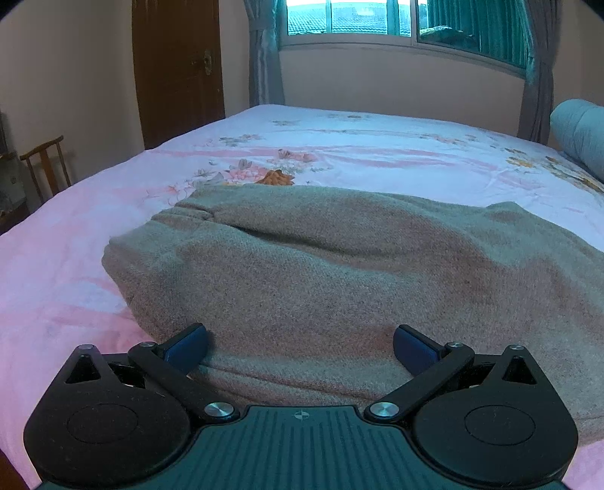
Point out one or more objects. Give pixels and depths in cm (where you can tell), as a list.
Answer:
- rolled grey blanket (577, 136)
- wooden chair (47, 166)
- brown door (177, 71): 153.8 cm
- window (396, 22)
- bed (339, 150): 47.9 cm
- gathered waistband (188, 215): 20.2 cm

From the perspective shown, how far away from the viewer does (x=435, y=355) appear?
95 mm

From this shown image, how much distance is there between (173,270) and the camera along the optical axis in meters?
0.152

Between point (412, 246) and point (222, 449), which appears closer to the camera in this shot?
point (222, 449)

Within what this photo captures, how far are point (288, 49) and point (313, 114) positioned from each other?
33.18 inches

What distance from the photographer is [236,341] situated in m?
0.130

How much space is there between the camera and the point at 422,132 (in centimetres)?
67.5

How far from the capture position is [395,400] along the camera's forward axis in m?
0.066

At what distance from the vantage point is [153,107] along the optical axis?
173.4 centimetres

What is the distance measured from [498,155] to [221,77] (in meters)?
1.712

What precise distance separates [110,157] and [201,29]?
3.843 feet

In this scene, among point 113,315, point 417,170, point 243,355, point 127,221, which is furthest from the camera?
point 417,170

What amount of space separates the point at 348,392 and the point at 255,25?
1826 millimetres

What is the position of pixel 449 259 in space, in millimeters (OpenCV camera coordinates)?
(93, -1, 164)

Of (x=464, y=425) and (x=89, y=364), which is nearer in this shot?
(x=464, y=425)

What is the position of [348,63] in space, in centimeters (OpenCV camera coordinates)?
(26.7, -116.0, 134.4)

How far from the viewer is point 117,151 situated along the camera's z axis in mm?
1759

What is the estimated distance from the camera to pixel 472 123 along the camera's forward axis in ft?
4.364
